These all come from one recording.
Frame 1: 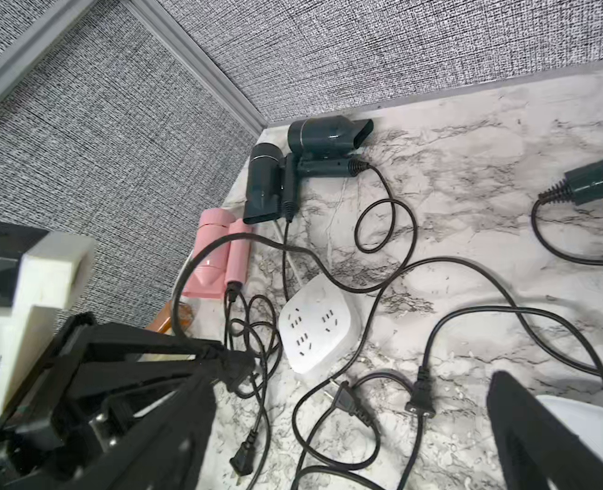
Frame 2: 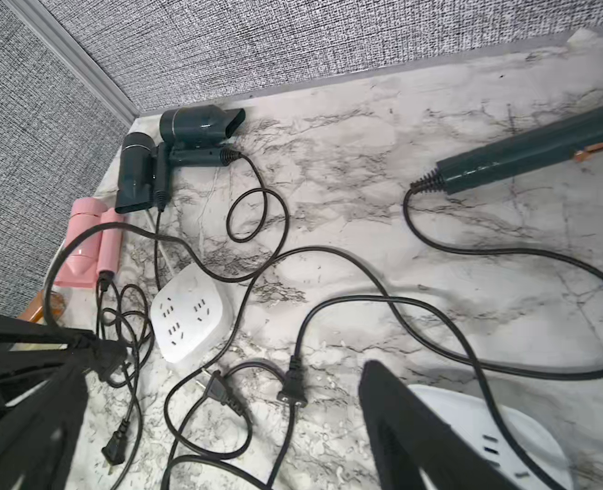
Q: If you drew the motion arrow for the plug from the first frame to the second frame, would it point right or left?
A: left
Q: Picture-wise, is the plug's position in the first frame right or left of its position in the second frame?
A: right
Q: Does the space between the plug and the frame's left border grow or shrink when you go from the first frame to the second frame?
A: shrink
